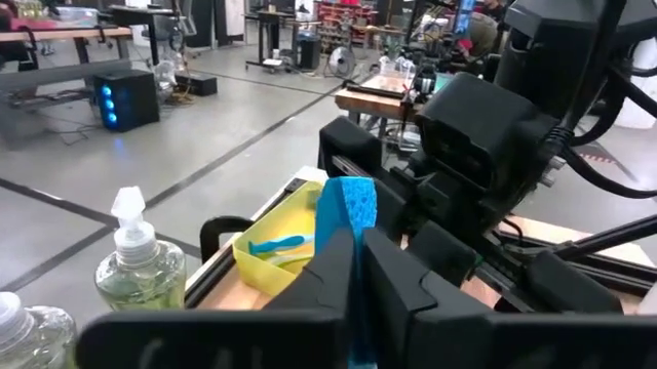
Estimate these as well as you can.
Before grasping the sponge seen at 346,217, what lateral and vertical alignment move is needed?
0.2 in to the left and 0.3 in up, roughly.
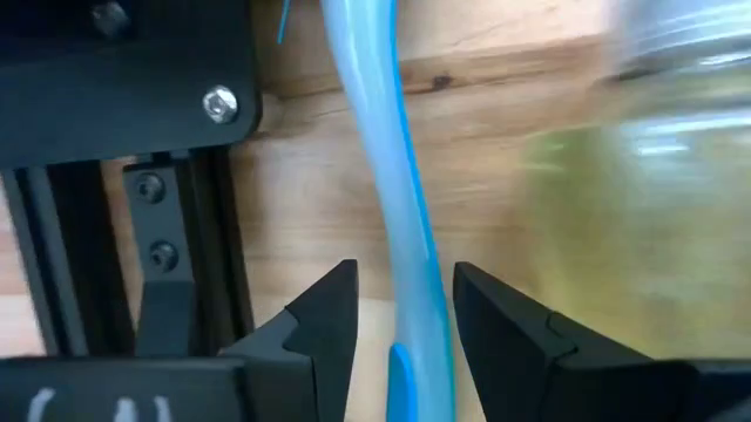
Before grasping the black frame rail seen at 176,270, what lateral and vertical alignment move is needed?
2.8 in to the left and 0.0 in up, roughly.
